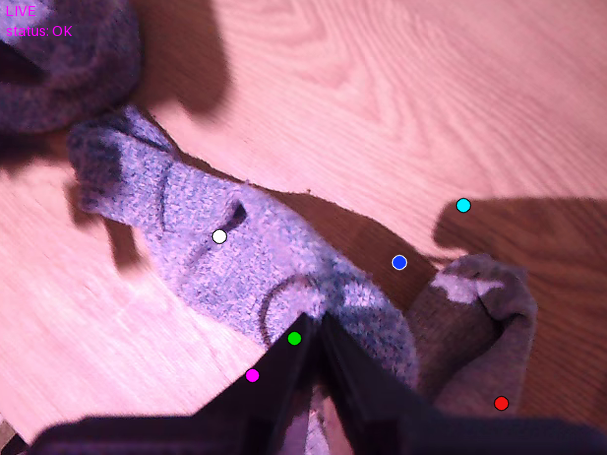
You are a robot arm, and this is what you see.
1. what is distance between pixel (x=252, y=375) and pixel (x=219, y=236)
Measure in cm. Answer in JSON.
{"estimate_cm": 14}
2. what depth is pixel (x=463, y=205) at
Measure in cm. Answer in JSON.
{"estimate_cm": 24}
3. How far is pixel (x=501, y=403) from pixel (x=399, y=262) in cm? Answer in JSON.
{"estimate_cm": 9}
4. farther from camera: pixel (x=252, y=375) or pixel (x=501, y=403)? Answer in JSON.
{"estimate": "pixel (x=501, y=403)"}
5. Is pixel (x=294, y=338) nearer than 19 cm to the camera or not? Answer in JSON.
{"estimate": true}
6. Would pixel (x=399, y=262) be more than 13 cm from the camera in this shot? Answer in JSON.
{"estimate": true}
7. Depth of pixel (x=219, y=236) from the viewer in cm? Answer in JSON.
{"estimate_cm": 23}
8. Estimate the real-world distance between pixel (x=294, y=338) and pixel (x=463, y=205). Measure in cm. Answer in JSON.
{"estimate_cm": 16}
